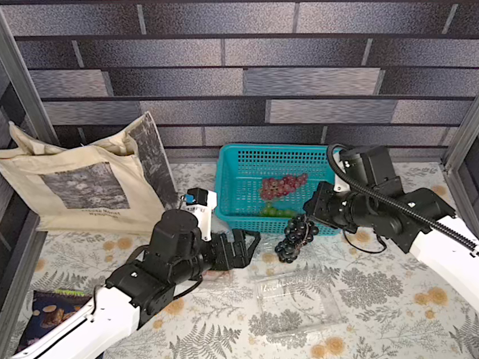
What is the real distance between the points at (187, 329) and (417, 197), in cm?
58.1
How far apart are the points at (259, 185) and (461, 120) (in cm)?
59.9
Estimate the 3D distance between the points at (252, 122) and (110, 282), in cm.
72.4
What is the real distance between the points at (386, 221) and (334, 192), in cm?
16.7
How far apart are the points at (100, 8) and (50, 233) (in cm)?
56.8
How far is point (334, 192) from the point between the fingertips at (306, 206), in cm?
10.3
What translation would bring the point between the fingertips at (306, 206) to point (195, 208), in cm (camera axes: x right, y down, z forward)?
-20.8, 0.2, -9.1
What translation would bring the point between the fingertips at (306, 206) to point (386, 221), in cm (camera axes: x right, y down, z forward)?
6.4, 1.6, -25.2
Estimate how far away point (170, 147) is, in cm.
124.4
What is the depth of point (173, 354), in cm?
87.4
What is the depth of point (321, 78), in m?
1.070
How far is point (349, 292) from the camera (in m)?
0.966
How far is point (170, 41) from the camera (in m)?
0.992
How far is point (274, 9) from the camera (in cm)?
93.2
